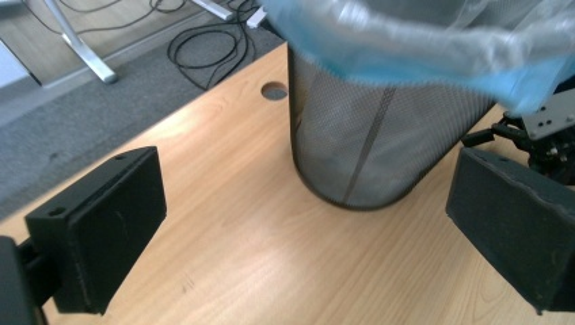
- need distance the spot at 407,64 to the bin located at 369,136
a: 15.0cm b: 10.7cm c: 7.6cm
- b
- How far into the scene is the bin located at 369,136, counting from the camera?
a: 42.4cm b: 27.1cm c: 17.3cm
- b
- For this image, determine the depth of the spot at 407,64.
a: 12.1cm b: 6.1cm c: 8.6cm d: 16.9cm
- d
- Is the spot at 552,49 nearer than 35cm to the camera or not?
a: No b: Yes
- b
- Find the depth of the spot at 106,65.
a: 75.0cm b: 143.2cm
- b
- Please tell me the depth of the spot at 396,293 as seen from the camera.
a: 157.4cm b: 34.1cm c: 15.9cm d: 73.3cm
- b
